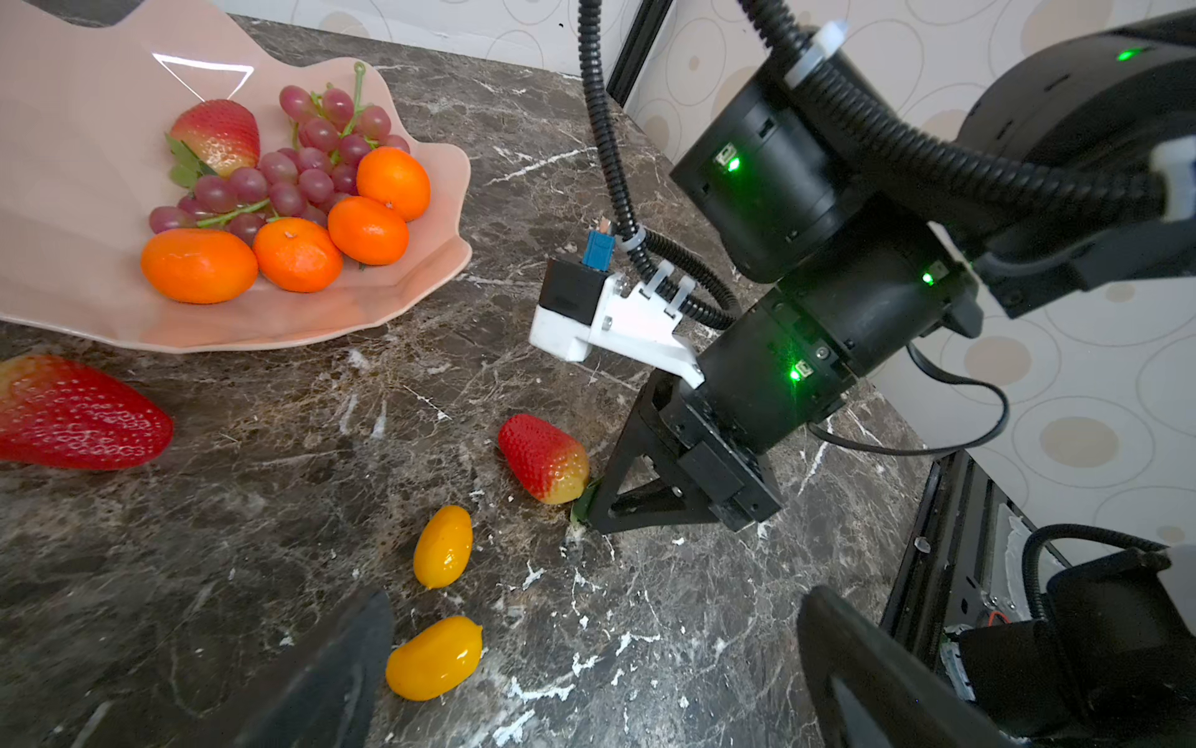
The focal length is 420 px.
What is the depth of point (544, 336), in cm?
21.5
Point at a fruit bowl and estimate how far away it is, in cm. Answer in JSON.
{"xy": [101, 188], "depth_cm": 22.7}
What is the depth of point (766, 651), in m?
0.269
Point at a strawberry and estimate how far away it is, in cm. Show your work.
Position in the image: (545, 455)
Endpoints: (508, 420), (581, 494)
Size in the image = √((581 − 508)² + (494 − 420)²) = 104 px
Physical size ≈ 6.0 cm
Depth = focal length × physical size ÷ size in the image = 420 × 6.0 ÷ 104 = 24.2 cm
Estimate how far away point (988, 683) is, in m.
0.294
